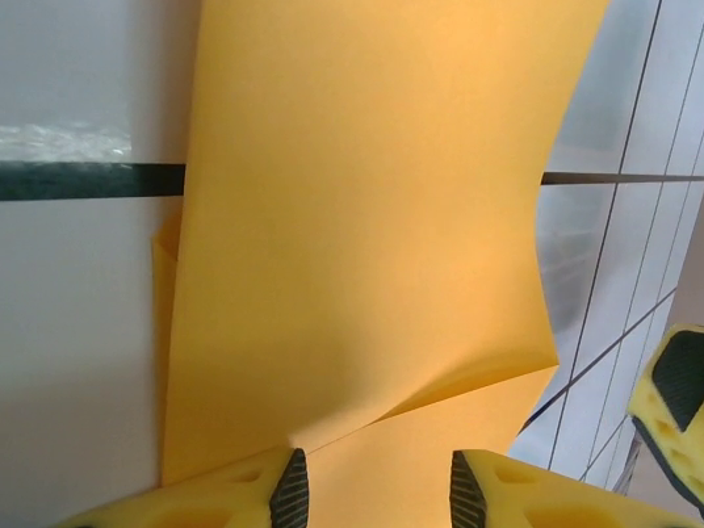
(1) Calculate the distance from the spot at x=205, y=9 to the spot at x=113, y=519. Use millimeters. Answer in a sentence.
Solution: The spot at x=205, y=9 and the spot at x=113, y=519 sit about 64 mm from each other.
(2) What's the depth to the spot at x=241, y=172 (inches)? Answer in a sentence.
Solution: Seen from the camera, the spot at x=241, y=172 lies at a depth of 2.8 in.
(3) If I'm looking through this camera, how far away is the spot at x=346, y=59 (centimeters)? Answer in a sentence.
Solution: Measured from the camera, the spot at x=346, y=59 is 7.9 cm away.
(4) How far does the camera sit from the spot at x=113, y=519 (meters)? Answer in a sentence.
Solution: Seen from the camera, the spot at x=113, y=519 lies at a depth of 0.065 m.
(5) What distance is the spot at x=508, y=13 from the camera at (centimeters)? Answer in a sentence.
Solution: In this image, the depth of the spot at x=508, y=13 is roughly 10.8 cm.
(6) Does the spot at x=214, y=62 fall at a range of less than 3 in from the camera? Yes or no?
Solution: Yes.
